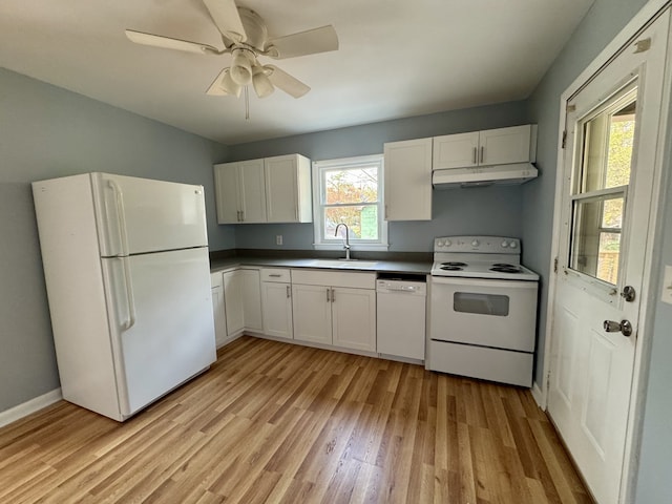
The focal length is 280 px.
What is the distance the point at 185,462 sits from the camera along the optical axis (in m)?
1.59

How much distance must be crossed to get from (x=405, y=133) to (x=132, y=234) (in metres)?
2.67

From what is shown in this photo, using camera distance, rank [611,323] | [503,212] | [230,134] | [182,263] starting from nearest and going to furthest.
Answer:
1. [611,323]
2. [182,263]
3. [503,212]
4. [230,134]

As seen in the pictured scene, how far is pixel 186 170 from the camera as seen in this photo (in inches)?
127

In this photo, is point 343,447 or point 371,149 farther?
point 371,149

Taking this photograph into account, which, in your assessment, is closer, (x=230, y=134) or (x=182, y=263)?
(x=182, y=263)

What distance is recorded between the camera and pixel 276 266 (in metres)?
3.01

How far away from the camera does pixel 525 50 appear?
1.83 meters

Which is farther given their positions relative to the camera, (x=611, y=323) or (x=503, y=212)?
(x=503, y=212)

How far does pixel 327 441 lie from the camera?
5.67 ft

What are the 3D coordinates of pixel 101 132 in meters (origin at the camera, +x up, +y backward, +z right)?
(1.04, -2.42, -2.05)

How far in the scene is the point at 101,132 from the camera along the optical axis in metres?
2.42

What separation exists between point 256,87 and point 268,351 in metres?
2.44

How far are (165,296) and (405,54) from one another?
2.45m

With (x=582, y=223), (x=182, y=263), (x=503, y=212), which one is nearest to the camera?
(x=582, y=223)

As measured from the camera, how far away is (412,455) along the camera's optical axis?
1608 mm

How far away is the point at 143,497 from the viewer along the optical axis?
4.56 feet

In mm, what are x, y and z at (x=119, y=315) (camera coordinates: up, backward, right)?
(-418, -1818, -1428)

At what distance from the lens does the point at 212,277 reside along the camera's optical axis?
2820mm

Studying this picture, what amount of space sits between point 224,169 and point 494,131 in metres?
3.04

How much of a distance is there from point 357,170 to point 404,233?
95 cm

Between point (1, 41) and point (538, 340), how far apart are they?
13.2ft

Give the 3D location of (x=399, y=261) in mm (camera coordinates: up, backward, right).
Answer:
(-111, -3076, 708)
